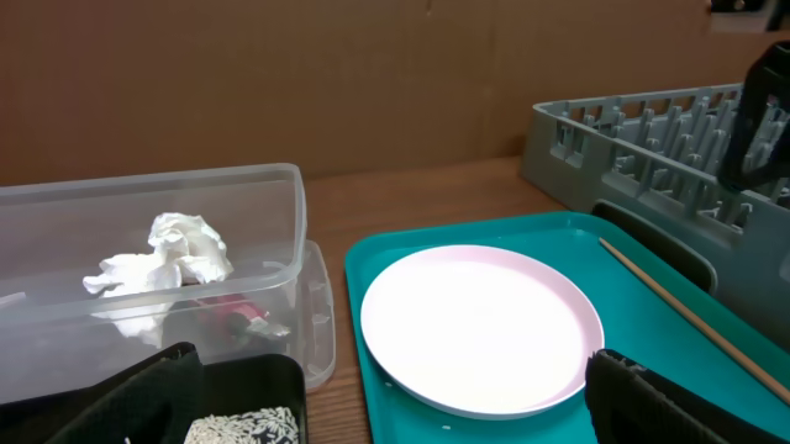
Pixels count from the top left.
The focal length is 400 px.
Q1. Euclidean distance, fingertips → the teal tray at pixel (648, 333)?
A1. About 31.2 centimetres from the teal tray at pixel (648, 333).

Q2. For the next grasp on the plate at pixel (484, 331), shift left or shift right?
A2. Right.

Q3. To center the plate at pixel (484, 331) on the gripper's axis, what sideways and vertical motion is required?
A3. To center the plate at pixel (484, 331) on the tool axis, the gripper moves 7.1 centimetres to the right and 15.0 centimetres down.

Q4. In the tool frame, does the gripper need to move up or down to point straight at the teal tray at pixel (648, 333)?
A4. For pointing at the teal tray at pixel (648, 333), the required vertical shift in the tool frame is down.

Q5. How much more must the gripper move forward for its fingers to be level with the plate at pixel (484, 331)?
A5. About 18.3 centimetres.

